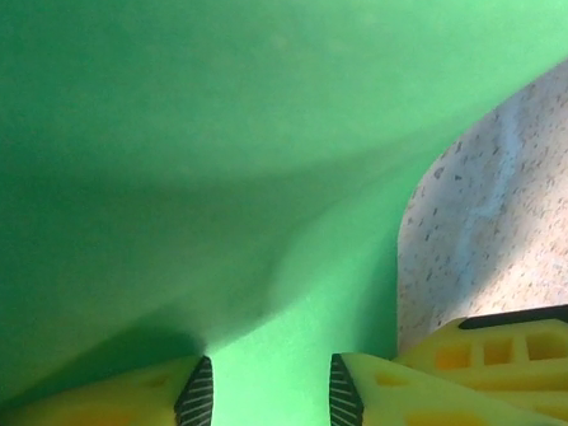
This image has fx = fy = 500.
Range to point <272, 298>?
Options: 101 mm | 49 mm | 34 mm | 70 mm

101 mm

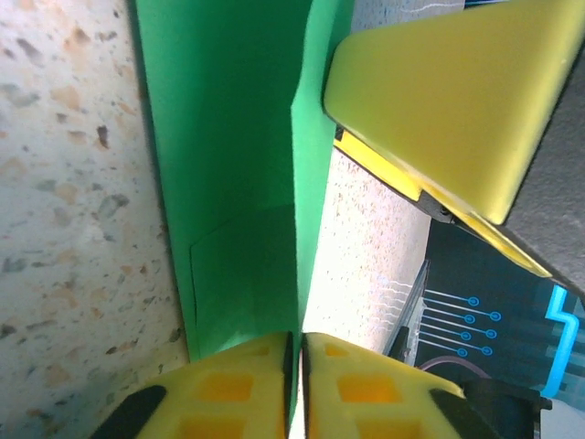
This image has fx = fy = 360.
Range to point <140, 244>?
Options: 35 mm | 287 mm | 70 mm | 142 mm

70 mm

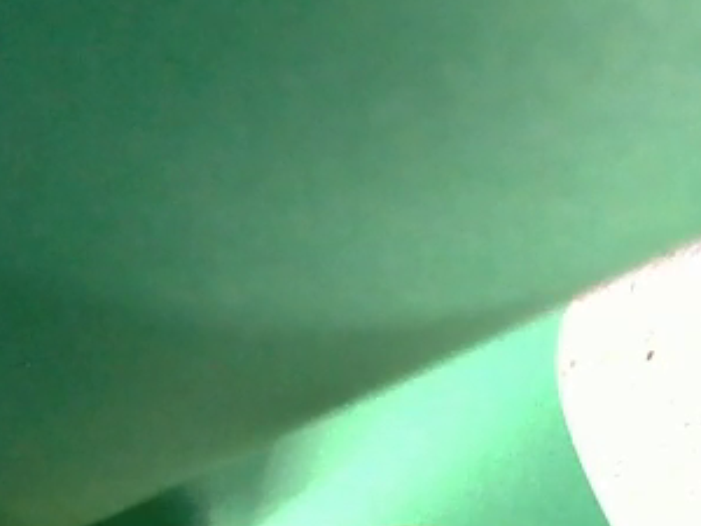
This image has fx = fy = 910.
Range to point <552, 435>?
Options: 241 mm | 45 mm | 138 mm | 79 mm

138 mm

